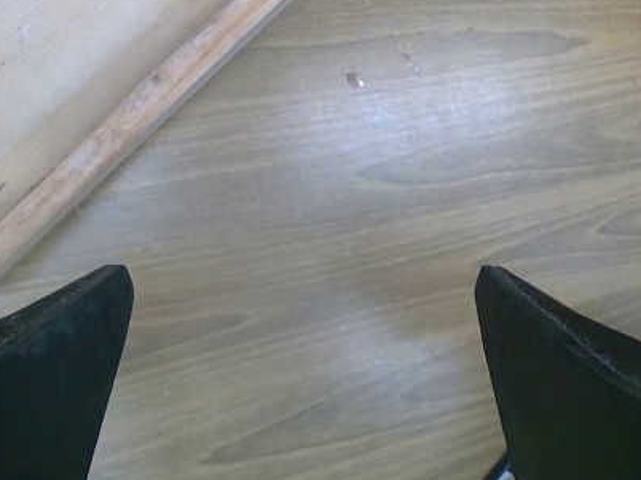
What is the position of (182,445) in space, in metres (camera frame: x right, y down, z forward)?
(-0.074, 0.110, 0.343)

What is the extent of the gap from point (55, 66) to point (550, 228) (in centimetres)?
31.4

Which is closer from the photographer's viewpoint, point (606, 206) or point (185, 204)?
point (185, 204)

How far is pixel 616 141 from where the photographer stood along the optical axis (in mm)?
425

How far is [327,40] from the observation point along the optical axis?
14.21 inches

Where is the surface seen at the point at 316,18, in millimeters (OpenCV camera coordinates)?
(-2, -130, 359)

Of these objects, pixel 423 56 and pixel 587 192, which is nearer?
pixel 423 56

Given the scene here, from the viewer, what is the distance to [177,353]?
34.1 cm

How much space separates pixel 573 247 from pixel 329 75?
0.20m

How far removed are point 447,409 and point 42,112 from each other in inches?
11.30

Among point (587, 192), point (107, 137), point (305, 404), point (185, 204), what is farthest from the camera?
point (587, 192)

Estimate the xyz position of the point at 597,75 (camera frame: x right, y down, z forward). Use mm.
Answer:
(191, -113, 419)

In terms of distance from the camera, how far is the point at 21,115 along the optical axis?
0.31 meters

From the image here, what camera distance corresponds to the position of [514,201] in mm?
401

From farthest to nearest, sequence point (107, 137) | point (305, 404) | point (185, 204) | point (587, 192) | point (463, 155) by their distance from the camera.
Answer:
point (587, 192) → point (463, 155) → point (305, 404) → point (185, 204) → point (107, 137)

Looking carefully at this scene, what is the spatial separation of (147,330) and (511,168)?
244 mm

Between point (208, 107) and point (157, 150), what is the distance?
0.04 metres

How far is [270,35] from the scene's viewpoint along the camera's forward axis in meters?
0.35

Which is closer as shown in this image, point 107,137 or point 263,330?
point 107,137

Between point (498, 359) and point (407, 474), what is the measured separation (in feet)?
0.90

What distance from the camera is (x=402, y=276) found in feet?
1.24

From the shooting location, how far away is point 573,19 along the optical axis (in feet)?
1.35

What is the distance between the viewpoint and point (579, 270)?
0.42 m
